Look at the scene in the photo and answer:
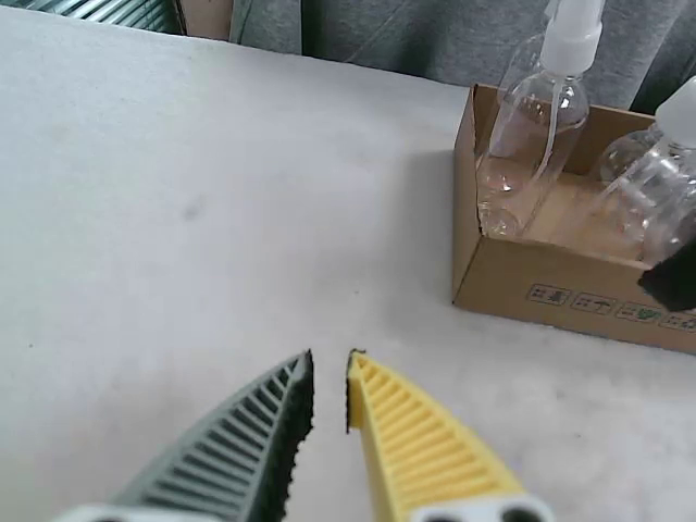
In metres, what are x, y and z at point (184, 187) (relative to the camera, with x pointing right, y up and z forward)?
(-0.099, 0.045, 0.295)

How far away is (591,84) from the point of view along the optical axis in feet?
1.362

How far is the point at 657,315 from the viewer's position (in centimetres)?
23.8

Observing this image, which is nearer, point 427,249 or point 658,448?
point 658,448

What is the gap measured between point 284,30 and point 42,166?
238 mm

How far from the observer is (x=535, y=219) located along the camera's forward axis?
0.312m

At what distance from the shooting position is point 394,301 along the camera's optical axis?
0.252 m

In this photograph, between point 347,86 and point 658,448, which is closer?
point 658,448

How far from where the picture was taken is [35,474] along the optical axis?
178 millimetres

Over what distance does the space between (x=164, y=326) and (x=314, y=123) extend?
19.6cm

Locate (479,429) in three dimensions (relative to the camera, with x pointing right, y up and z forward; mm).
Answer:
(55, -71, 211)

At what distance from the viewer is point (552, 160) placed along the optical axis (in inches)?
9.72

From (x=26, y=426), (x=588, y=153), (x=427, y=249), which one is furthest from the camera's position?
(x=588, y=153)

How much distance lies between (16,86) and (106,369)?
0.252m

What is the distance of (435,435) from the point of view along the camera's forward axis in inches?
3.82

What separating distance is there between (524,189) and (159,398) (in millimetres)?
207

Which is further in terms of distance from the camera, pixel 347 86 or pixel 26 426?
pixel 347 86

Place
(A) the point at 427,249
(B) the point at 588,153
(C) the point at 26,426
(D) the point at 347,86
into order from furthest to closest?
1. (D) the point at 347,86
2. (B) the point at 588,153
3. (A) the point at 427,249
4. (C) the point at 26,426

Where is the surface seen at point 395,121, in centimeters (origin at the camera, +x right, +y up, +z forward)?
(3.5, 10.8, 37.5)

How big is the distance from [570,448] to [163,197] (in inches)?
9.68

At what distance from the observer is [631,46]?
0.390m

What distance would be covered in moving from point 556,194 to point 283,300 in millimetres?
205

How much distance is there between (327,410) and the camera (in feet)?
0.683
